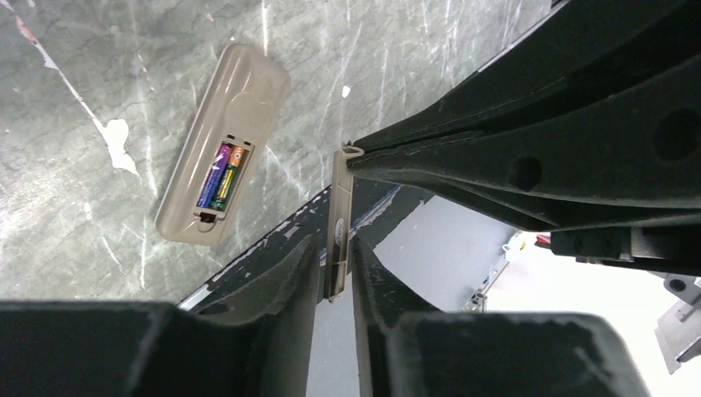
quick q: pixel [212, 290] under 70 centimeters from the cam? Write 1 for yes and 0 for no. 1
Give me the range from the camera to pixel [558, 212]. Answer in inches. ~4.5 inches.
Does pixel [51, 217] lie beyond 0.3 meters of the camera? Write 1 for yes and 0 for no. 0
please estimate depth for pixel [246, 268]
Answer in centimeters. ~29.9 centimeters.
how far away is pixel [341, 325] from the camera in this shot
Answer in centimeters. ~43.1 centimeters.
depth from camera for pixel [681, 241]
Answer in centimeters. ~8.7 centimeters.
